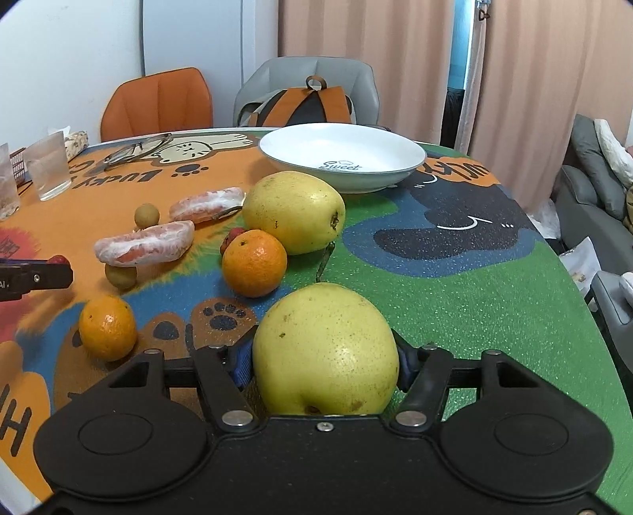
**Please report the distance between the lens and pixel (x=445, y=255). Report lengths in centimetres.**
23.3 cm

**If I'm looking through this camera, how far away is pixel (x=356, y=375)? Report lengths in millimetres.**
85 mm

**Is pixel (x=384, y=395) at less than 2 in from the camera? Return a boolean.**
false

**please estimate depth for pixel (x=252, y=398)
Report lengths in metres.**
0.123 m

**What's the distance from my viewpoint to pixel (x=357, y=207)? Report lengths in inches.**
11.4 in

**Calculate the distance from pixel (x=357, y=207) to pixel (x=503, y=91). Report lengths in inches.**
61.6 in

